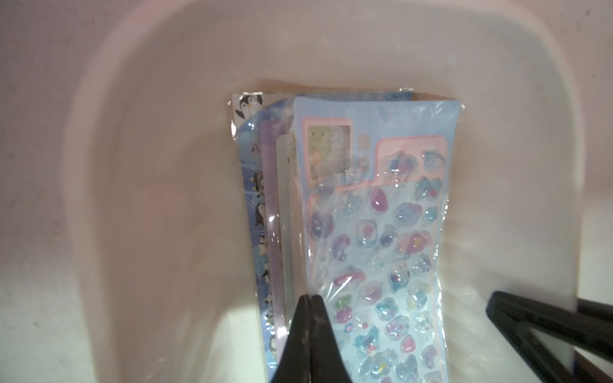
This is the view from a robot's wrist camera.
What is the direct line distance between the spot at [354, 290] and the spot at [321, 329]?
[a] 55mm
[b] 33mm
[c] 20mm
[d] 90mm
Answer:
a
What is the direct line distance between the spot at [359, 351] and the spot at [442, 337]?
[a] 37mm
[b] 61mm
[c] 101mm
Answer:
b
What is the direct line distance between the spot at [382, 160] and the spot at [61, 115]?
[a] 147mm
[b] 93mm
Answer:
a
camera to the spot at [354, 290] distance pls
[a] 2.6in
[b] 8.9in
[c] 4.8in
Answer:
c
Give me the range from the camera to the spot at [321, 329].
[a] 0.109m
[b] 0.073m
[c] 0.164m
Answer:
b
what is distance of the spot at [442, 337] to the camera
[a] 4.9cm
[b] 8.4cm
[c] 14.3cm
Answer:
c
